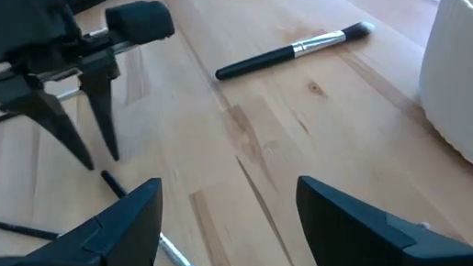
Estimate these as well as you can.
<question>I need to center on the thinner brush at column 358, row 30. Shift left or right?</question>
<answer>Right</answer>
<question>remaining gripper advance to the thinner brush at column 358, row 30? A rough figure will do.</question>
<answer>Around 18 cm</answer>
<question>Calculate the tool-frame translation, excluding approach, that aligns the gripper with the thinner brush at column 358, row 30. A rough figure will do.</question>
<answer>Right 12 cm, up 6 cm</answer>
